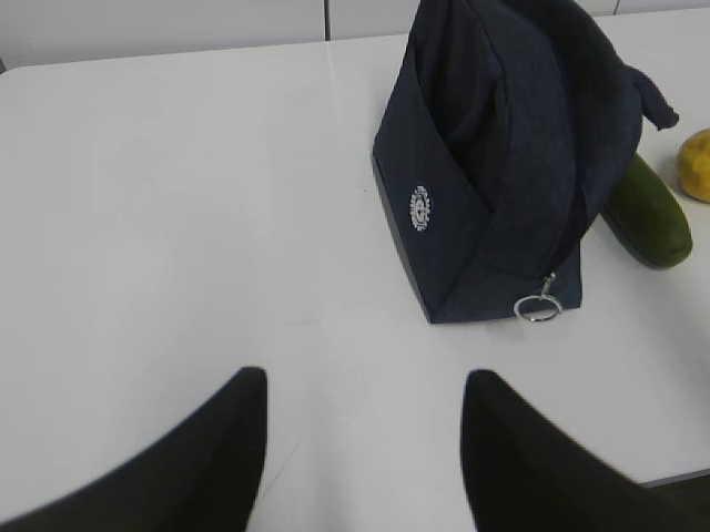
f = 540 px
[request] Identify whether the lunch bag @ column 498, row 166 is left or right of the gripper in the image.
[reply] The side of the gripper that the lunch bag @ column 498, row 166 is on is the right.
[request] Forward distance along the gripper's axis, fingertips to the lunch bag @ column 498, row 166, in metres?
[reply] Looking down the gripper's axis, the fingertips are behind the lunch bag @ column 498, row 166 by 0.204 metres.
